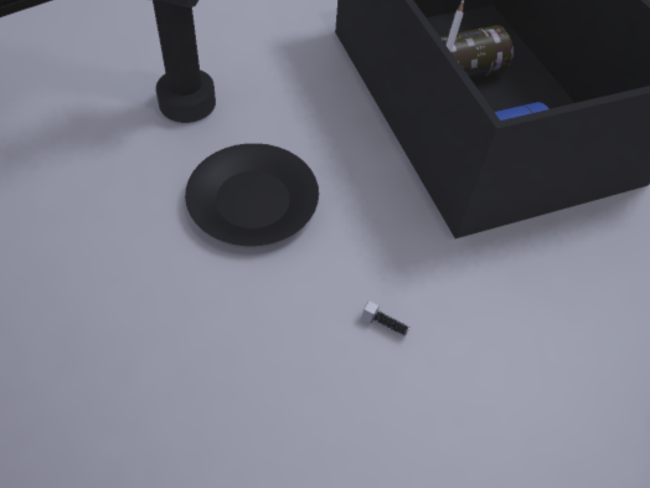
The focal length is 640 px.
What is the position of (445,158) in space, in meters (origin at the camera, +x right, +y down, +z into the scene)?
(0.128, -0.091, 0.683)

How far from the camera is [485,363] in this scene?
0.628 metres

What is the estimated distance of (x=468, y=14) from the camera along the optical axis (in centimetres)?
94.8

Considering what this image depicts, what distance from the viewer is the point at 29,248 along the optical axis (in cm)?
67.2

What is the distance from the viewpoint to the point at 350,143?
2.580 ft

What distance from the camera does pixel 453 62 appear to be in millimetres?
622

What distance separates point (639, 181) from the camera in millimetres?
757

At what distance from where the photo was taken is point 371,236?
707 millimetres

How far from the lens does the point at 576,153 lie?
0.655m

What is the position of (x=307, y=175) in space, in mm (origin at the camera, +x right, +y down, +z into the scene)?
(-21, -78, 733)

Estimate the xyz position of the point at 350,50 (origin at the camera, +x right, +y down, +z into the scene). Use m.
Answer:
(0.035, -0.264, 0.870)

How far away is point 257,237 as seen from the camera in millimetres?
681
